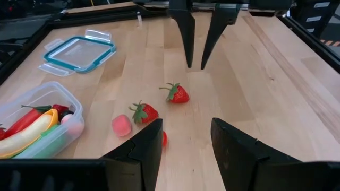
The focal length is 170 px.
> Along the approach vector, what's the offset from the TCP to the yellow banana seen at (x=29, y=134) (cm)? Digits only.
12.2
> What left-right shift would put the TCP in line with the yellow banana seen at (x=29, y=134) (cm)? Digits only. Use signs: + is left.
+22.2
